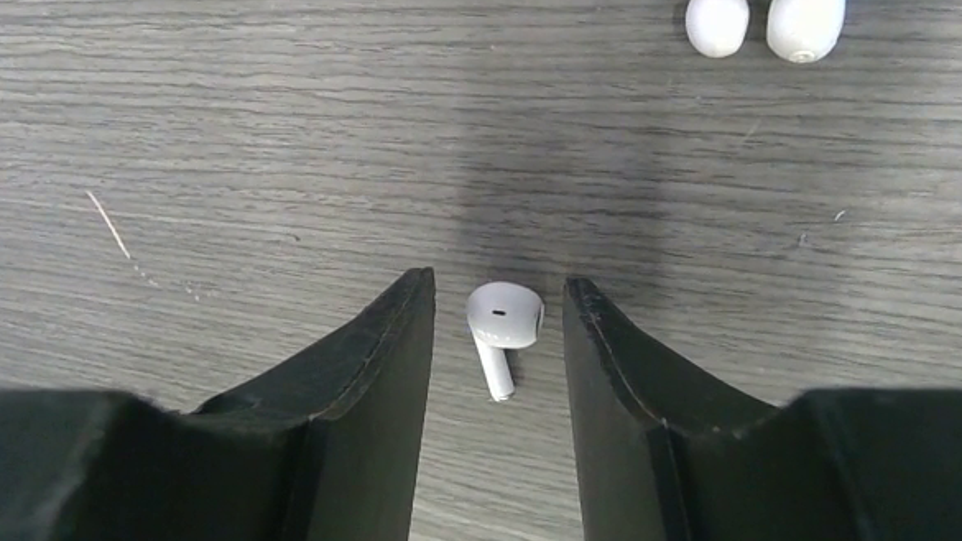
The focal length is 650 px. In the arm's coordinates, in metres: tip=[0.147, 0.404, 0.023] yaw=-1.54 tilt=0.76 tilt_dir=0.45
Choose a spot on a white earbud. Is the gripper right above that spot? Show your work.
White earbud: pixel (504, 311)
Spot straight below the gripper: (499, 297)
Gap right in the picture ~ 0.002 m
Gap up in the picture ~ -0.003 m
Picture right, in the arm's axes = (cos(yaw), sin(yaw)) = (cos(-1.54), sin(-1.54)) = (0.031, -1.000)
Picture up, in the arm's axes = (-sin(yaw), cos(yaw)) = (1.000, 0.031)
Move = gap right * picture right + gap up * picture up = 0.002 * (0.031, -1.000) + (-0.003) * (1.000, 0.031) = (-0.003, -0.002) m
Target = tip + move = (0.147, 0.404) + (-0.003, -0.002) = (0.144, 0.402) m
Distance to move = sqrt((-0.003)**2 + (-0.002)**2) = 0.004 m
Lined up (within 0.02 m)? 0.004 < 0.02, so yes
